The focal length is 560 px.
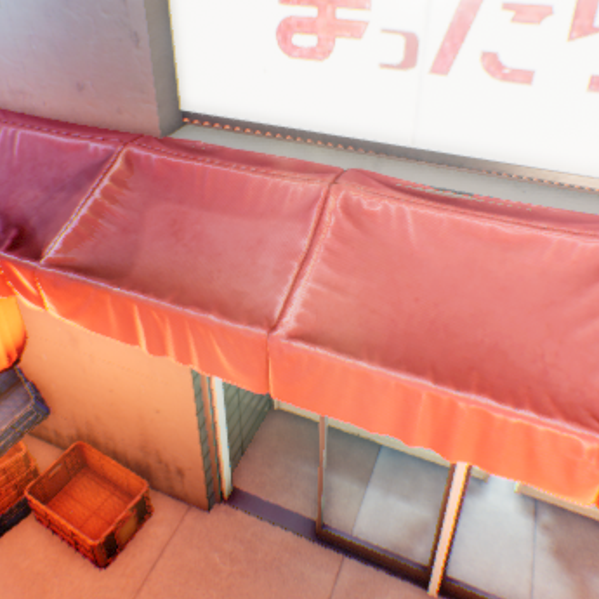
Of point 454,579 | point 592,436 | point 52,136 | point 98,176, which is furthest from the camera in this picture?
point 454,579

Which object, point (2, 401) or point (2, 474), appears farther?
point (2, 401)

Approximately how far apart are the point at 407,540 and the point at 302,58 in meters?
4.39

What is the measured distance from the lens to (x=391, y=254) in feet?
8.54

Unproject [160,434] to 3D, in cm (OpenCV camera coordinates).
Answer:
(-123, 114, 518)

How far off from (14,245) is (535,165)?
2.73 m

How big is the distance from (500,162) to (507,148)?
0.08 meters

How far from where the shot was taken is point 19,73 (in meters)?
3.35

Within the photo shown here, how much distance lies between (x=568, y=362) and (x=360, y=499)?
12.7ft

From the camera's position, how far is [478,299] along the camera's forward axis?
2.46 meters

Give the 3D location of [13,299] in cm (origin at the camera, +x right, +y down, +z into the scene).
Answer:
(-207, -3, 407)

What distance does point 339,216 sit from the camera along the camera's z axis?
2.65m

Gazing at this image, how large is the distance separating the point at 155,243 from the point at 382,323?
124 cm

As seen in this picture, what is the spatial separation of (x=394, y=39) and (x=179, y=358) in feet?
6.12

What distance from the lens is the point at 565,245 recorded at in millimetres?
2401

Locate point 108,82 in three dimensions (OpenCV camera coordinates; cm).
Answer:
(-113, -129, 311)

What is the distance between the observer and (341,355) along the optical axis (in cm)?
232

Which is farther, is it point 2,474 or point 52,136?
point 2,474

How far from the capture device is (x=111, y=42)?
2938mm

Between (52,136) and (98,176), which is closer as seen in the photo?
(98,176)

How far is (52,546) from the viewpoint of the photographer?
5.37 metres

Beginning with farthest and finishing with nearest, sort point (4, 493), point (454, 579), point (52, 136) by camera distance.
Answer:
point (4, 493)
point (454, 579)
point (52, 136)

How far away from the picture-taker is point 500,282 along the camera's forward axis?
8.09ft
